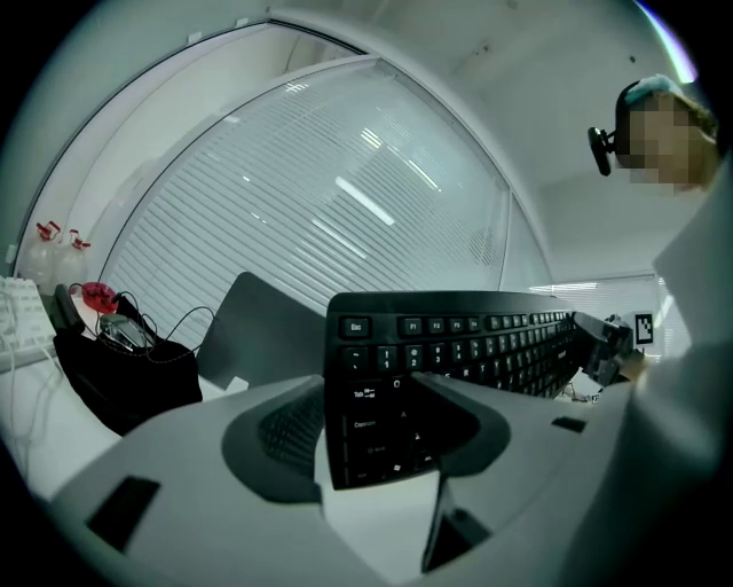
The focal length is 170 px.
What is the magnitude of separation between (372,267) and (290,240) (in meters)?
0.22

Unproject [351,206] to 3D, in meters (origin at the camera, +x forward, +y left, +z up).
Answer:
(0.439, 0.044, 0.234)

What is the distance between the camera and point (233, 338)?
0.916 feet

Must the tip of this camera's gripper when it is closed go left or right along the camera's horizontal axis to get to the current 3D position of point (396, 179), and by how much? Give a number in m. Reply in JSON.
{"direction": "right", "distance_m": 0.092}

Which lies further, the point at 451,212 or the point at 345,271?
the point at 451,212

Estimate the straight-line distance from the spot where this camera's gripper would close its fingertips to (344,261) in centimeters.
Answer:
34.6

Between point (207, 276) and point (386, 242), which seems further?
point (386, 242)

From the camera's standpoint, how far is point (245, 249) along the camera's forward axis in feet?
1.06

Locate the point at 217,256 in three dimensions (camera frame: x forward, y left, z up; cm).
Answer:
(29.4, 31.8, 7.8)

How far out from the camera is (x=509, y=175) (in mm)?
924

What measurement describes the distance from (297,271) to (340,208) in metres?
0.20

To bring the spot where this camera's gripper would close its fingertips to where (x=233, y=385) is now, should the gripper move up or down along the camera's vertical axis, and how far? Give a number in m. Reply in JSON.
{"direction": "down", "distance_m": 0.130}

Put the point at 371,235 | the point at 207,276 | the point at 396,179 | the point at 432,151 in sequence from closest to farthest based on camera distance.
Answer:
the point at 207,276
the point at 371,235
the point at 396,179
the point at 432,151

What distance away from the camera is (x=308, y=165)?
388 millimetres

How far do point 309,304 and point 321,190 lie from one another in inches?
11.54

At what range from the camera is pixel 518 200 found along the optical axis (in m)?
0.96

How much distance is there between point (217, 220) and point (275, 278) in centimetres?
19.1

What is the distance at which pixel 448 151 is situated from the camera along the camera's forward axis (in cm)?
68.4

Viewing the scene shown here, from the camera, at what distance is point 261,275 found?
0.34 meters

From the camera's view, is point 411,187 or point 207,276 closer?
point 207,276

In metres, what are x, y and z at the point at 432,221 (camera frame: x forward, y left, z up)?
(0.572, -0.233, 0.256)

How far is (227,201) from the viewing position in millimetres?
302

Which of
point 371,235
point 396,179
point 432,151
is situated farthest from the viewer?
point 432,151

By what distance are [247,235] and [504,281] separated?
1083 mm

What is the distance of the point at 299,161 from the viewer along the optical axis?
376mm

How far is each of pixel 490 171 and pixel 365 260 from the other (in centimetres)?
121.1

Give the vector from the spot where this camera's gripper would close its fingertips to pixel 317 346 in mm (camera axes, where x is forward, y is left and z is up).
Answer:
(237, 112, -60)
